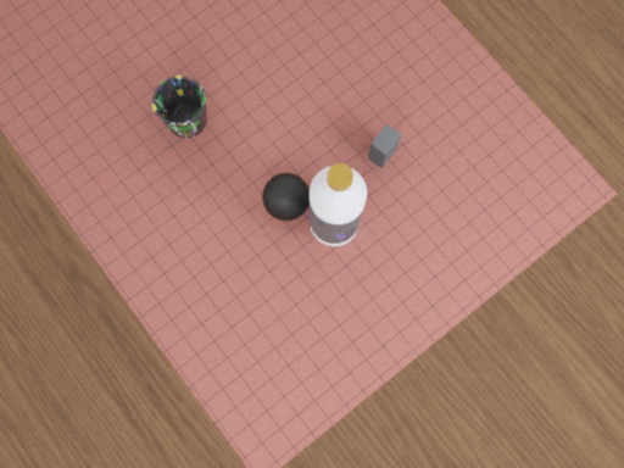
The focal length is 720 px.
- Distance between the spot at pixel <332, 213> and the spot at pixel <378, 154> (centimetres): 17.4 cm
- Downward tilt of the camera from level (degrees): 77 degrees
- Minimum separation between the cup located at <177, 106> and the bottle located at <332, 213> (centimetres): 19.3 cm
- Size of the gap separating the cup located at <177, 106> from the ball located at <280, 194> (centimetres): 12.7 cm
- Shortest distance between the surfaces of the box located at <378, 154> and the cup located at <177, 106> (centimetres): 23.3 cm
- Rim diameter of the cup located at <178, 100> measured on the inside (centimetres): 6.5 cm
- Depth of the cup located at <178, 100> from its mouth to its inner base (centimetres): 6.3 cm
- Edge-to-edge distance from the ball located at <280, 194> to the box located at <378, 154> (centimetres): 10.0 cm
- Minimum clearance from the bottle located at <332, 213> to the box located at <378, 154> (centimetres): 7.0 cm
